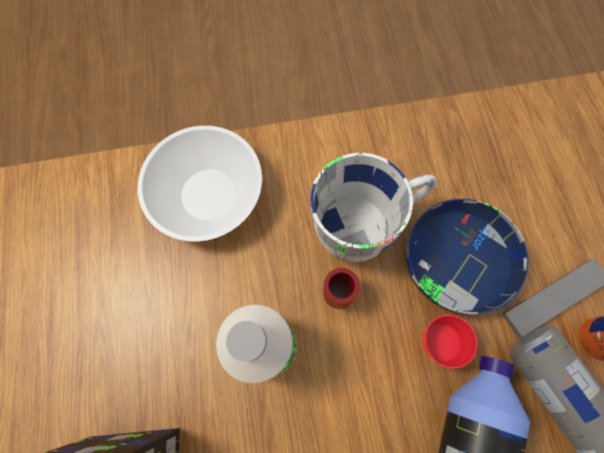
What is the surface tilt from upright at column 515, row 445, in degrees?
62 deg

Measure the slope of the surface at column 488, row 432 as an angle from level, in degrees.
16 deg

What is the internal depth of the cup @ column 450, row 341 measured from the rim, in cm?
3.2 centimetres

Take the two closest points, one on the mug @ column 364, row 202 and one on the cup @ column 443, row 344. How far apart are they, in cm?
8.4 centimetres

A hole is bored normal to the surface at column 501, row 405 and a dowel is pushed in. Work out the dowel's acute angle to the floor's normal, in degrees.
37 deg

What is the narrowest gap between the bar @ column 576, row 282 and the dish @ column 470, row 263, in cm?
1.2 centimetres

